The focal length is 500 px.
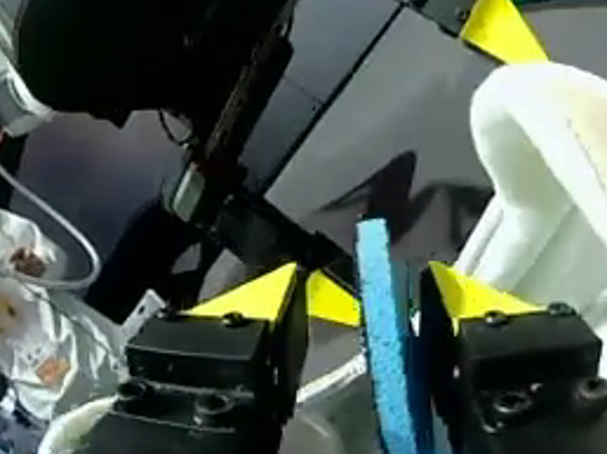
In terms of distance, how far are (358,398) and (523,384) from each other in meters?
0.063

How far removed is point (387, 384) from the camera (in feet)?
0.301

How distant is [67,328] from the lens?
1214 millimetres

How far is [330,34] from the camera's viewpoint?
2.406 meters

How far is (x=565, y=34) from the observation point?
0.958 feet

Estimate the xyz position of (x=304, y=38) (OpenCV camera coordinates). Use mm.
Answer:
(-4, -947, 2400)

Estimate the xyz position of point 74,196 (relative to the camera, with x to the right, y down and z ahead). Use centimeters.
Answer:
(-126.9, -10.2, 257.7)

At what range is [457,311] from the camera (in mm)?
91

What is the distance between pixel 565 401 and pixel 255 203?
13.7cm

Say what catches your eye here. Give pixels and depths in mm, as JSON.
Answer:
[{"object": "blue-edged insole", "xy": [389, 382], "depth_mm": 92}]

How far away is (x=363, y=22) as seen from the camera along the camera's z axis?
240.7cm

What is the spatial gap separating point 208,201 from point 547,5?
318 mm

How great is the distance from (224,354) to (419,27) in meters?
0.666

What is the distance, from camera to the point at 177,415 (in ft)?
0.263

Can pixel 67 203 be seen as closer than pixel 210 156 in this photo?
No

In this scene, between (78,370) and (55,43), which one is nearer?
(55,43)

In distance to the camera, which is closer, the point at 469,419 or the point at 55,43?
the point at 469,419

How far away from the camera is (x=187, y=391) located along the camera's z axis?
85 mm
